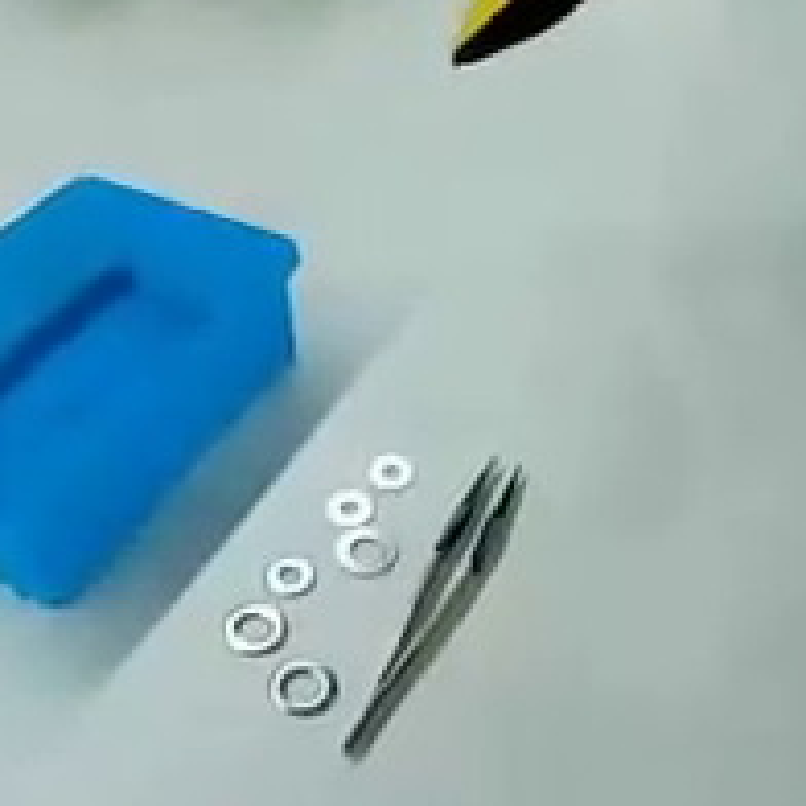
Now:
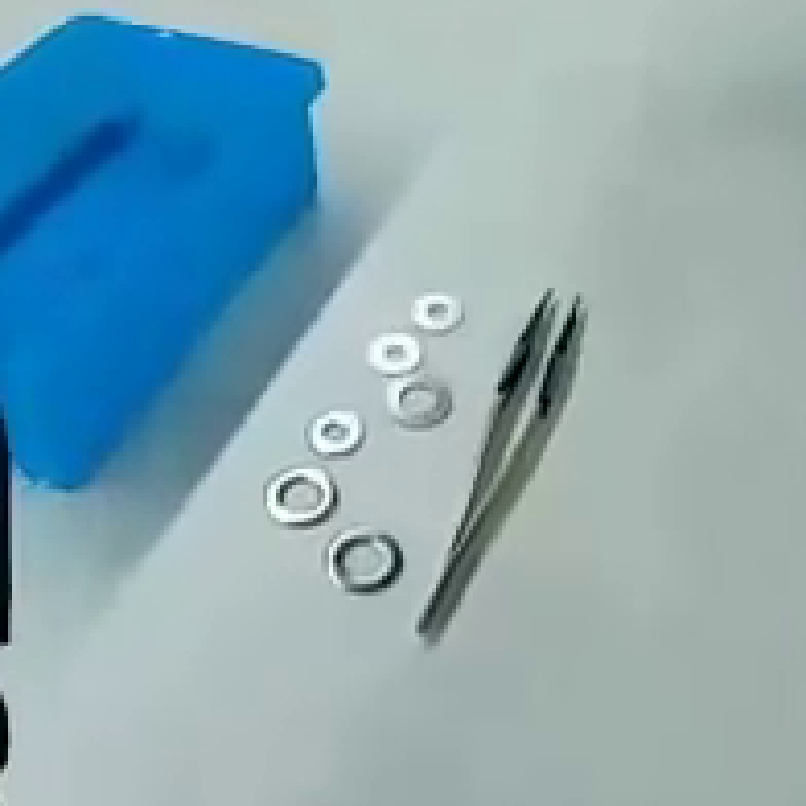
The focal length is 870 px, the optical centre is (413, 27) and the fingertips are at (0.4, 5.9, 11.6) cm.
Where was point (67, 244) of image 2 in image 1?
[62, 388]
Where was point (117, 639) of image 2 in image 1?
[85, 739]
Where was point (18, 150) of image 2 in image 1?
[24, 298]
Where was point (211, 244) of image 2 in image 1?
[192, 401]
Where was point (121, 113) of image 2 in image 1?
[119, 267]
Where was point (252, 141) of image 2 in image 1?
[235, 309]
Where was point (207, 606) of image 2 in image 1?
[165, 717]
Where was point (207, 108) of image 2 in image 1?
[195, 276]
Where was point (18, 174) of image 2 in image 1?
[23, 319]
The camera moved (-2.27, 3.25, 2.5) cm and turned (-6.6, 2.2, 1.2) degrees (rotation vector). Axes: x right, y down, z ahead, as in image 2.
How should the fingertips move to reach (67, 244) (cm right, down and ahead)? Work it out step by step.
Same point in image 1: (62, 388)
Lens distortion: too large to triangulate
Depth by eye ≈ 29.3 cm
Right of the camera ≈ -12.6 cm
Down from the camera ≈ 7.9 cm
Offset = (right, down, depth) - fingertips = (-12.6, 7.9, 29.3) - (0.4, 5.9, 11.6) = (-13.0, 2.0, 17.7) cm
Between the fingers? no
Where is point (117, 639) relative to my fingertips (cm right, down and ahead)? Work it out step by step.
Same point in image 1: (85, 739)
Lens distortion: too large to triangulate
Depth by eye ≈ 16.5 cm
Right of the camera ≈ -7.3 cm
Down from the camera ≈ 15.0 cm
Offset = (right, down, depth) - fingertips = (-7.3, 15.0, 16.5) - (0.4, 5.9, 11.6) = (-7.7, 9.1, 4.9) cm
Between the fingers? no
